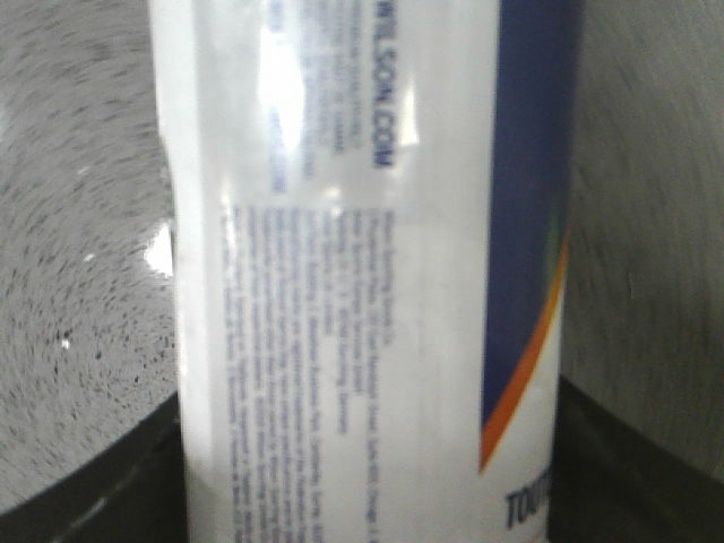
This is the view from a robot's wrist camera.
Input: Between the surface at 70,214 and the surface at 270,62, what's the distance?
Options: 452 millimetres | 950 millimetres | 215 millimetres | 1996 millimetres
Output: 215 millimetres
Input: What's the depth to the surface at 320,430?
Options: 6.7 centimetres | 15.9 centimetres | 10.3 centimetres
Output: 6.7 centimetres
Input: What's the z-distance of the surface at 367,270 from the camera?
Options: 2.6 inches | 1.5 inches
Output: 2.6 inches
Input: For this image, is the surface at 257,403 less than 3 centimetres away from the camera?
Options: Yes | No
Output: No
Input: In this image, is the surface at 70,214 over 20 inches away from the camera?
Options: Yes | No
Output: No
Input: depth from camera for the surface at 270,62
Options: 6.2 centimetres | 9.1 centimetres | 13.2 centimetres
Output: 6.2 centimetres
